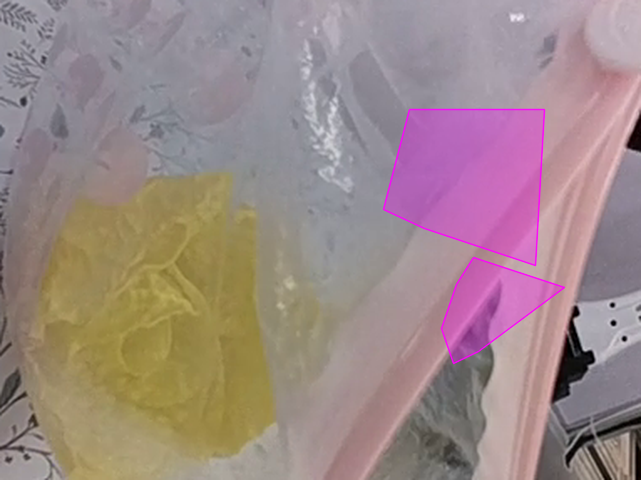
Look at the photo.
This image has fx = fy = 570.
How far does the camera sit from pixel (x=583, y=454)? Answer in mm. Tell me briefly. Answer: Somewhere near 783 mm.
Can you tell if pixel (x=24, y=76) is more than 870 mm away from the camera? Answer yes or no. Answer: no
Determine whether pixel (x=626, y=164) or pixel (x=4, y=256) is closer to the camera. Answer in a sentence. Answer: That's pixel (x=4, y=256).
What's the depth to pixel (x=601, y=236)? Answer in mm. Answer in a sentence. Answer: The camera is 679 mm from pixel (x=601, y=236).
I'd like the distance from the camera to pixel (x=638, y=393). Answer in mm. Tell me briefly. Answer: Approximately 705 mm.
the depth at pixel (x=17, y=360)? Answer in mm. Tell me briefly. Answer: Estimated at 279 mm.
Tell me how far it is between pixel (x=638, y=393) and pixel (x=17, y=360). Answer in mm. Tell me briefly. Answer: 765 mm or so.
